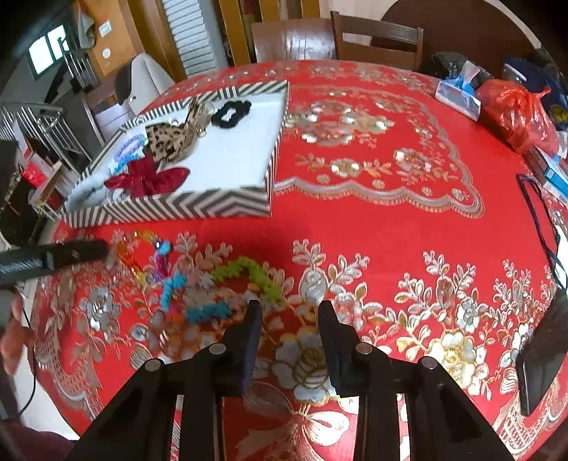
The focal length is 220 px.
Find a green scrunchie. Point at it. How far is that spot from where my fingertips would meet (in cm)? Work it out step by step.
Where the fingertips would meet: pixel (288, 311), depth ≈ 12.9 cm
Green scrunchie: pixel (252, 272), depth ≈ 15.2 cm
Ahead = object depth - fingertip depth = 15.2 - 12.9 = 2.3 cm
Right of the fingertips ≈ -2.5 cm
Down from the fingertips ≈ -2.2 cm
Total distance = sqrt(ahead^2 + right^2 + down^2) = sqrt(2.3^2 + (-2.5)^2 + (-2.2)^2) = 4.0 cm
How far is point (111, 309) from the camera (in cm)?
15.2
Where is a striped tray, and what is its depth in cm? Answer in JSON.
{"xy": [199, 209], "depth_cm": 16.8}
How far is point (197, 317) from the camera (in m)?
0.144
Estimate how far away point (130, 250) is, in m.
0.179
